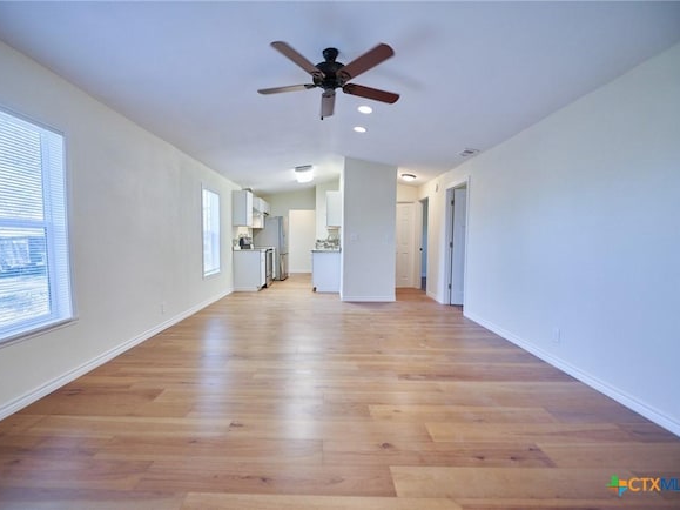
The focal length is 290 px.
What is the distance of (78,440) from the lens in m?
1.66

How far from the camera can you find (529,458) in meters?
1.61

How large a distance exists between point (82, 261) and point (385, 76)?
2.99 m

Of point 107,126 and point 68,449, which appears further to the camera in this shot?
point 107,126

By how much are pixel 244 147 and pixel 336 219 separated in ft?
9.27

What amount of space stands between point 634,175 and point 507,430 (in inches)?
76.6

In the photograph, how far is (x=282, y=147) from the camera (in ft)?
14.7

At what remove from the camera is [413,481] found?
1.44 meters

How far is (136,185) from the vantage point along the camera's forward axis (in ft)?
10.4

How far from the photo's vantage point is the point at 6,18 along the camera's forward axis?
5.25 feet

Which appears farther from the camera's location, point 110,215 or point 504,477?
point 110,215

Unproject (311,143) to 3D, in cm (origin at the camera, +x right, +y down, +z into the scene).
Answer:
(-44, -170, 448)

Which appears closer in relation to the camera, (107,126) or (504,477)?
(504,477)

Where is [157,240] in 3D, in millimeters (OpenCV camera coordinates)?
(-2238, -184, 3546)

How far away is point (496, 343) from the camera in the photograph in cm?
337

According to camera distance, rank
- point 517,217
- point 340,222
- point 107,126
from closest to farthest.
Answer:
point 107,126
point 517,217
point 340,222

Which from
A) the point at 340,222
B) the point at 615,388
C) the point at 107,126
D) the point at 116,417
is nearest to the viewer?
the point at 116,417

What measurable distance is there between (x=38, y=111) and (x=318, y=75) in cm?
203

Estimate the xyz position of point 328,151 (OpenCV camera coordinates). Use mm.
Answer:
(-209, -1768, 4982)

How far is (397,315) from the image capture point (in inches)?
179

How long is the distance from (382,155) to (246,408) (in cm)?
419

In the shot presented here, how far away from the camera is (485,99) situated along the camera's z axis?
2.66 metres

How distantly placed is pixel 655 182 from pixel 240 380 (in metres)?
3.27
